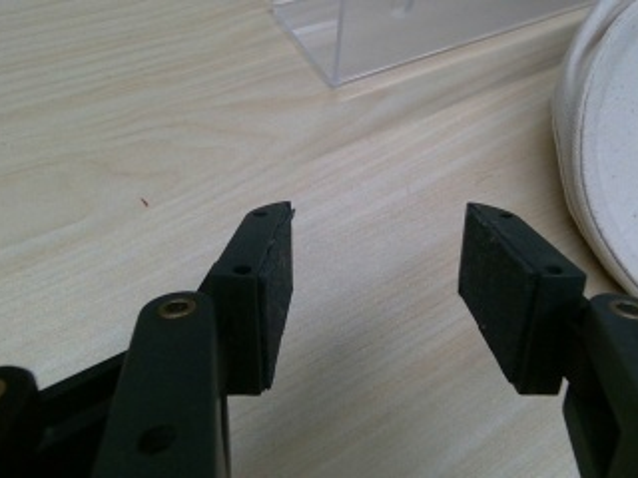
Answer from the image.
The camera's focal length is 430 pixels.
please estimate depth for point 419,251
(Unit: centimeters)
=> I'd say 15.0 centimeters.
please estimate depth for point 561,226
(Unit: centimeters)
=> I'd say 16.0 centimeters.
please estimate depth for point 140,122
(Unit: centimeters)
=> I'd say 17.3 centimeters.
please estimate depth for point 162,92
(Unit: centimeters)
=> I'd say 18.2 centimeters.
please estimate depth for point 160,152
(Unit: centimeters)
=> I'd say 16.6 centimeters.
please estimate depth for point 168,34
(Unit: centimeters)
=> I'd say 20.0 centimeters.
